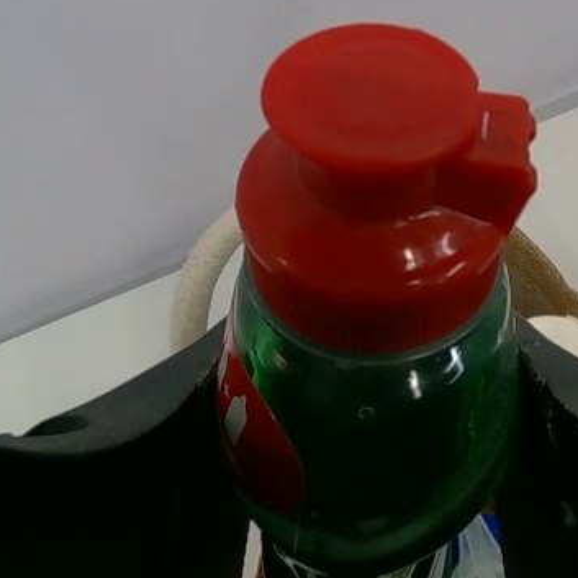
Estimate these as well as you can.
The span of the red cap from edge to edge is four centimetres.
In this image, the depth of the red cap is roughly seven centimetres.
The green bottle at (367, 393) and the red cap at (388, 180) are three centimetres apart.
